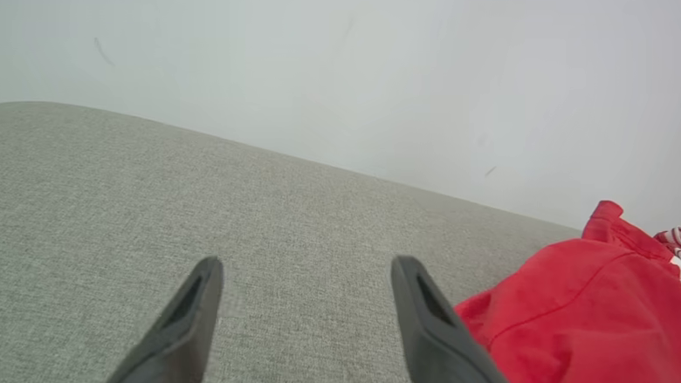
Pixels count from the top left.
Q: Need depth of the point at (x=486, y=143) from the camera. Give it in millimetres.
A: 621
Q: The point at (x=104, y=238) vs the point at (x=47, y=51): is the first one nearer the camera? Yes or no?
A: Yes.
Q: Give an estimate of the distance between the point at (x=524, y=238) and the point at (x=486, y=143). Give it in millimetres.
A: 245
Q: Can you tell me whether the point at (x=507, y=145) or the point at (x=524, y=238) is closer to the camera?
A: point at (x=524, y=238)
